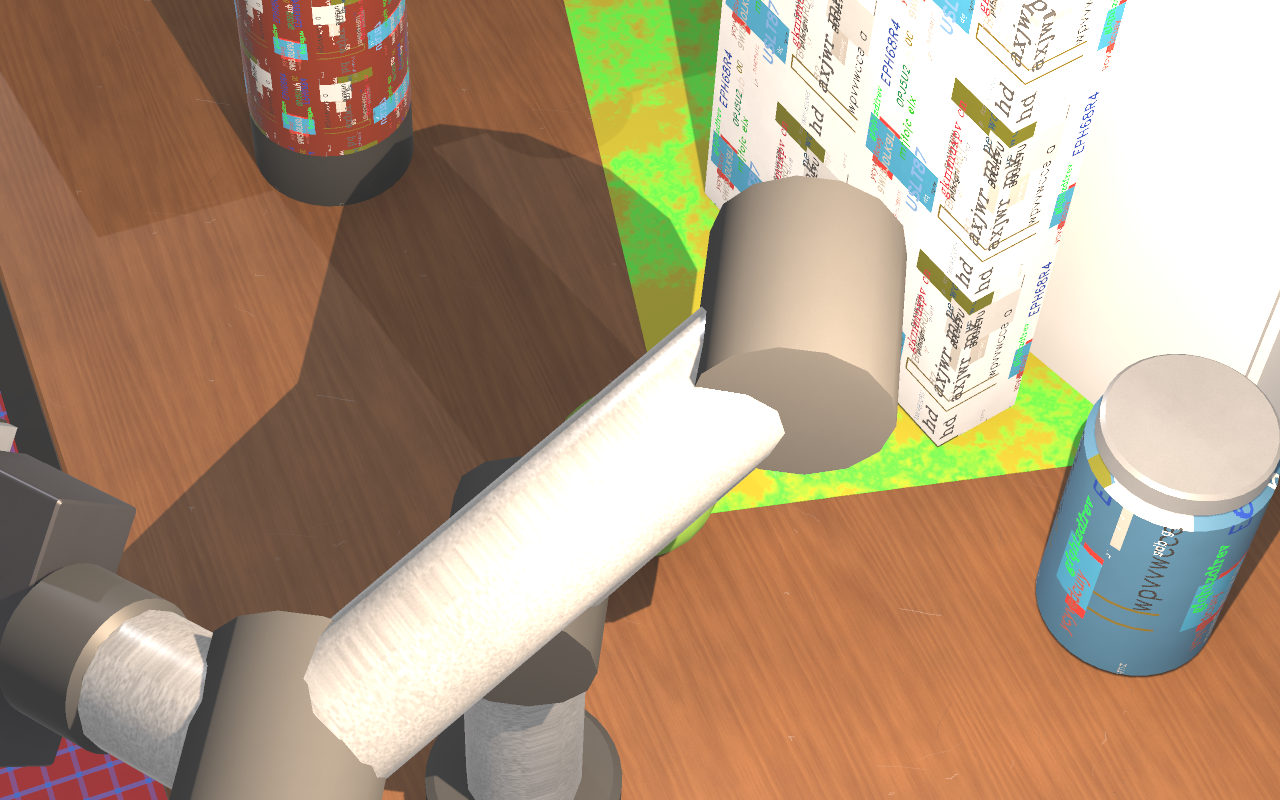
**What's the depth of the jar at (1158, 513) in this frame, in mm? A rough figure will do. Leave out the unit.**
1019

**What's the depth of the spot at (356, 138) in this frame, in mm? A rough figure will do. Leave out the unit.**
1244

**What's the depth of the spot at (607, 373) in this frame, in mm? A rough figure will do. Leave out the unit.**
1220

**What's the depth of the spot at (1214, 165) in this frame, in mm? A rough figure will do. Leave out the unit.**
1051

**What's the depth of the spot at (328, 109) in this frame, in mm? A rough figure will do. Leave out the unit.**
1222

**What's the depth of the spot at (844, 447) in this frame, in mm? A rough figure will do. Leave out the unit.**
761

**How far away does the spot at (982, 293) sit from the point where this was shot, in mm? A rough figure will do. Leave out the unit.**
1104

**Depth estimate for the spot at (450, 627), please. In mm, please. A rough figure will do. Leave out the unit.**
739

